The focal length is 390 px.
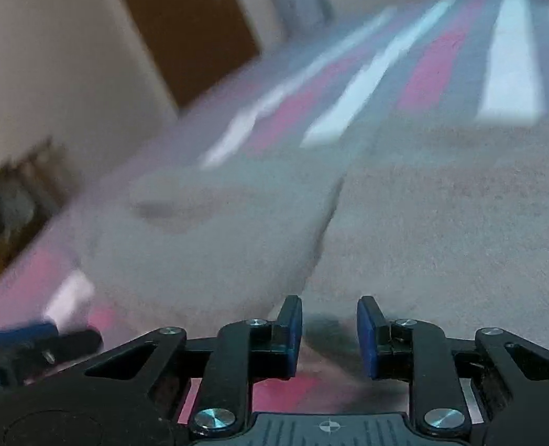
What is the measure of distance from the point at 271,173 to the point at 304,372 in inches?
7.35

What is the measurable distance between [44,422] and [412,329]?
0.276 feet

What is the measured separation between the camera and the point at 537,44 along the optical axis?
0.362 m

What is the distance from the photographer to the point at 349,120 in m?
0.399

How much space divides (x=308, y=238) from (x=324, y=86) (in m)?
0.397

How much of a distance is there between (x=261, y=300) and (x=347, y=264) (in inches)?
1.86

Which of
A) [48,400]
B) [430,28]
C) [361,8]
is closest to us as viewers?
[48,400]

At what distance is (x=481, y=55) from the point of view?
39.7 centimetres

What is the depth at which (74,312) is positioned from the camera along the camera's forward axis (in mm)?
337

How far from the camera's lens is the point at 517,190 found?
190 mm

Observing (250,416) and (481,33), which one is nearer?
(250,416)

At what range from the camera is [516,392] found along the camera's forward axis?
0.185ft

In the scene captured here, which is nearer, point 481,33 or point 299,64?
point 481,33

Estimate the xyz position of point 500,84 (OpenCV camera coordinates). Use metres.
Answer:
(0.216, -0.137, 0.318)

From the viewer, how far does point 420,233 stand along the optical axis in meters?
0.194

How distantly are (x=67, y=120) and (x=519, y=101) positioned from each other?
7.265 feet

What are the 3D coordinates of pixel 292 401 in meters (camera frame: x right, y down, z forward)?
(0.006, 0.075, 0.153)

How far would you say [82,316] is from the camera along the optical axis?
32.3 centimetres

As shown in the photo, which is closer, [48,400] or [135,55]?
[48,400]

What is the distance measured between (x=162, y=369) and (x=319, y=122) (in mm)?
395

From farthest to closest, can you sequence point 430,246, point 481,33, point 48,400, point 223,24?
point 223,24 > point 481,33 > point 430,246 > point 48,400

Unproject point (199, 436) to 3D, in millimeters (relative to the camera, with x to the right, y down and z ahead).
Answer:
(-13, 35, 57)

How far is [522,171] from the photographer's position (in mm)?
196
